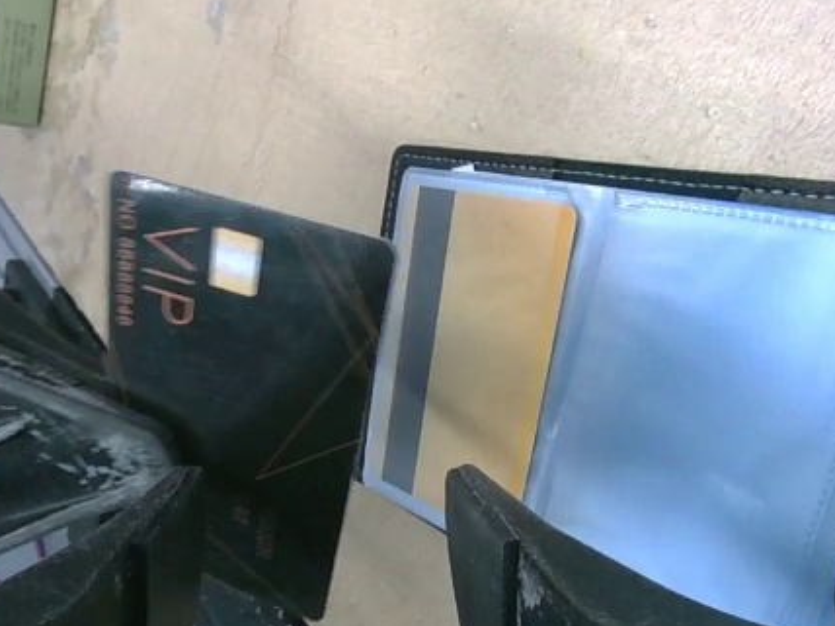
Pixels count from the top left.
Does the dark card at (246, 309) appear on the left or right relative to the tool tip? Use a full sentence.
To center on the dark card at (246, 309), the arm must translate left.
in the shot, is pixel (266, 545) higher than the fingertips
No.
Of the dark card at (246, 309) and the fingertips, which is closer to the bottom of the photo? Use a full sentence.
The fingertips are nearer the bottom of the photo than the dark card at (246, 309).
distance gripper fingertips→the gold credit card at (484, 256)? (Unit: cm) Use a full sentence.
Distance from the claw tips to the gold credit card at (484, 256) is estimated at 7.7 cm.
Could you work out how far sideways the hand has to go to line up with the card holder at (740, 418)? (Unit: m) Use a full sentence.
The left/right displacement of the card holder at (740, 418) relative to the tool tip is 0.079 m right.
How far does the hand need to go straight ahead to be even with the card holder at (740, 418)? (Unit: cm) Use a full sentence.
Moving straight along its axis, the tool tip reaches the level of the card holder at (740, 418) after 0.7 cm.
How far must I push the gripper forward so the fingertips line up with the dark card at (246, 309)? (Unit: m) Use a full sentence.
The gripper's remaining advance to be level with the dark card at (246, 309) is 0.016 m.
